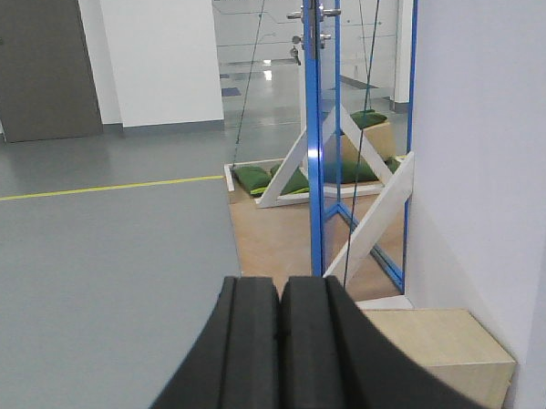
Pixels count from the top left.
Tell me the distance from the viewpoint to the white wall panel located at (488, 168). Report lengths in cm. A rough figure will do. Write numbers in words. One hundred seven centimetres.
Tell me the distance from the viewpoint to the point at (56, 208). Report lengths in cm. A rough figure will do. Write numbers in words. Two hundred eighty-five centimetres.
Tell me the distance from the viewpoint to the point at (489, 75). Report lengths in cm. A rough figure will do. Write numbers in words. One hundred three centimetres.
